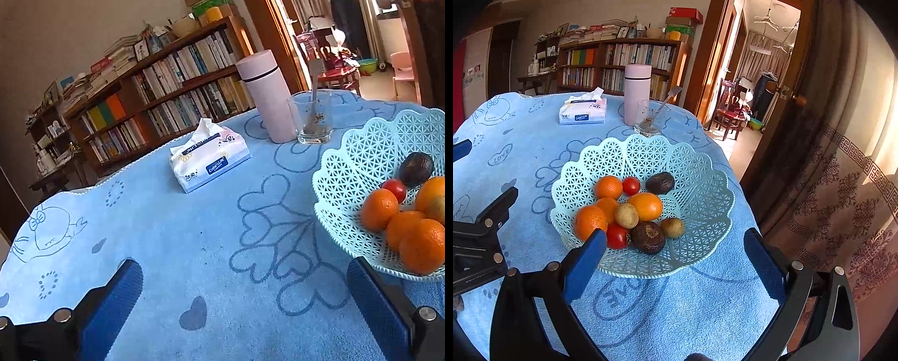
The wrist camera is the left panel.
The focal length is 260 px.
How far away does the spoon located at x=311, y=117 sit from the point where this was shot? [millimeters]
Around 365 millimeters
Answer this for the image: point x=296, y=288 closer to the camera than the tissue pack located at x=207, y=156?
Yes
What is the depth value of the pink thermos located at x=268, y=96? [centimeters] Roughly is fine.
Around 39 centimeters
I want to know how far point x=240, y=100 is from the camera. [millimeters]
Around 1360 millimeters
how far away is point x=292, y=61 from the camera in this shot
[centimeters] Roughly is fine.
Around 130 centimeters
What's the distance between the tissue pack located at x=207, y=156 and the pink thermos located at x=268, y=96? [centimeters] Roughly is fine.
Around 14 centimeters
